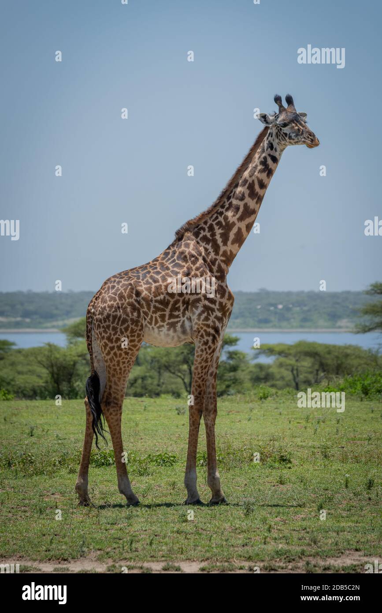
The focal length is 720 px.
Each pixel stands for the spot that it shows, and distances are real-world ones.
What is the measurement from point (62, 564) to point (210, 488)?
2.69m

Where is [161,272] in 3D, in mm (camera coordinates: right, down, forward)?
(-389, -451, 9609)

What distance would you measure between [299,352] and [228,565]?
1256 inches

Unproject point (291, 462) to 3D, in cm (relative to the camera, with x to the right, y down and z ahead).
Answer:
(158, 244, 1121)

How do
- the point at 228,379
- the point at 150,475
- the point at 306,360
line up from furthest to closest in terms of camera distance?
1. the point at 306,360
2. the point at 228,379
3. the point at 150,475

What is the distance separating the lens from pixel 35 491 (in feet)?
31.8

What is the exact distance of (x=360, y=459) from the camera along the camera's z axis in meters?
11.3

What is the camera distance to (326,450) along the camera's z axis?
12.0 meters

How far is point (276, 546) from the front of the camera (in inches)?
285

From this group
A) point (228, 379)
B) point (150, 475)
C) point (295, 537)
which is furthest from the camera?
point (228, 379)

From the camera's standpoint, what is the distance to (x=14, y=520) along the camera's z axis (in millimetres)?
8328

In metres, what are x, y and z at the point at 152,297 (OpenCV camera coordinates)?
(-0.50, -0.12, 9.42)

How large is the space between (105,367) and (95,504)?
1.75m

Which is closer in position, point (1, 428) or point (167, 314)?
point (167, 314)

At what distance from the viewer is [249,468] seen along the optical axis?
430 inches

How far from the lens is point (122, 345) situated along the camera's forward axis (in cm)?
922

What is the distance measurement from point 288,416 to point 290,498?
650 cm

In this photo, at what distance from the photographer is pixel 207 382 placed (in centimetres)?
955

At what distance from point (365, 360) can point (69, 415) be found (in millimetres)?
21880

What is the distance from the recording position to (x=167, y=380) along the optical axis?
37.2 meters

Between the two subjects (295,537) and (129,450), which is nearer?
(295,537)

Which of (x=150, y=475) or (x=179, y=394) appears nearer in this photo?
(x=150, y=475)

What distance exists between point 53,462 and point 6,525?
3.11 m
